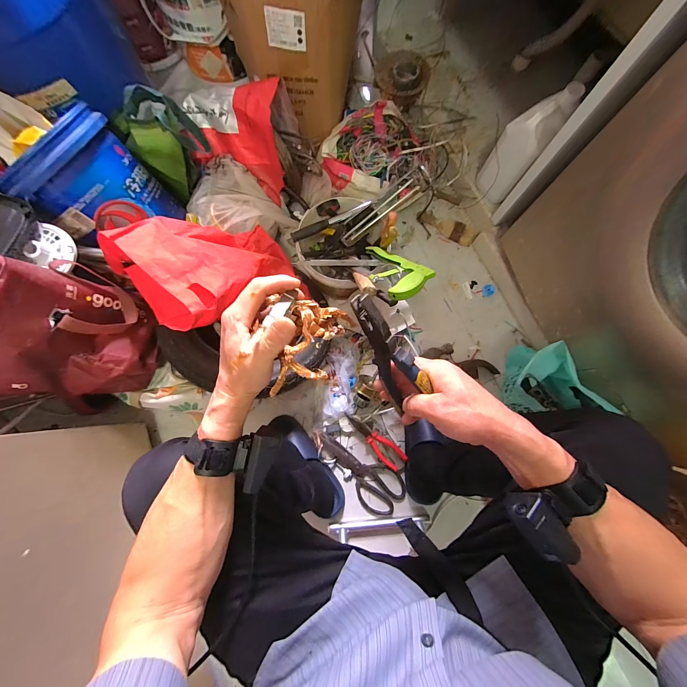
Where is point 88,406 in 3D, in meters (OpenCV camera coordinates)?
(-0.611, 0.151, 0.700)

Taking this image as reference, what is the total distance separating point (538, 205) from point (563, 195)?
6.4 centimetres

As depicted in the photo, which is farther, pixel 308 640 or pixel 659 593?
pixel 308 640

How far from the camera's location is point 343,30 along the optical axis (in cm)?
62.1

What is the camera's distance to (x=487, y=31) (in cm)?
96.7

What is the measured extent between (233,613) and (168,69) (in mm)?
1488

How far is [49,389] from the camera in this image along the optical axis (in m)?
0.537

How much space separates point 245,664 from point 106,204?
31.97 inches

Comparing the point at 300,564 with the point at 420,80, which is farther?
the point at 420,80

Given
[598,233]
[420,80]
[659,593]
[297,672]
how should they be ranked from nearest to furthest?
[659,593], [297,672], [598,233], [420,80]

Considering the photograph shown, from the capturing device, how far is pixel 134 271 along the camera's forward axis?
1.974 feet

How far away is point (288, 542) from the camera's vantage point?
395mm

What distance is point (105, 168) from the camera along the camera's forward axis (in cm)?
60.0

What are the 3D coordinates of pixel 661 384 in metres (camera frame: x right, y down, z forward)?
(0.552, 0.070, 0.507)

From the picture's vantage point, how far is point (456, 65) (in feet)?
3.075

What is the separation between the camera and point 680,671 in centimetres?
21.5

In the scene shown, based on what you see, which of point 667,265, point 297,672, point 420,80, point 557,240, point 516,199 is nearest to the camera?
point 297,672

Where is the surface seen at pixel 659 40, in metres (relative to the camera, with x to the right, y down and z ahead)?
(0.418, -0.400, 0.386)

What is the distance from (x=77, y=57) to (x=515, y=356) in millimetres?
1236

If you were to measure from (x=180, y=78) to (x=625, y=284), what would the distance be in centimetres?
143.6

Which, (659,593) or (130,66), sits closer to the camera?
(659,593)

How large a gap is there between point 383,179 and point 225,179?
0.399m

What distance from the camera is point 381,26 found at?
0.935 meters
